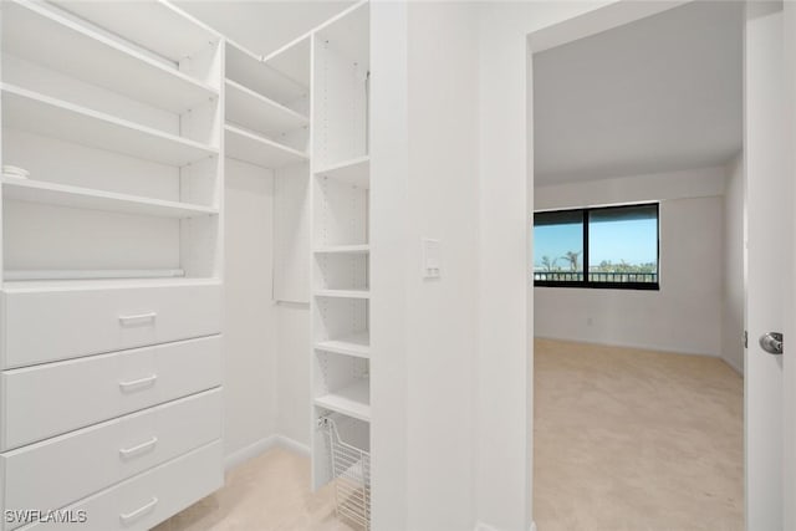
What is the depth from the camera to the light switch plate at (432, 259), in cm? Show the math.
Opposite edges: (431, 239), (431, 280)
True span across the view ≈ 13.8 cm
Span in pixels = 280 − 239 = 41 px
Focal length ≈ 340 px
Distance from the camera = focal length × true span ÷ span in pixels = 340 × 13.8 ÷ 41 = 114.4 cm
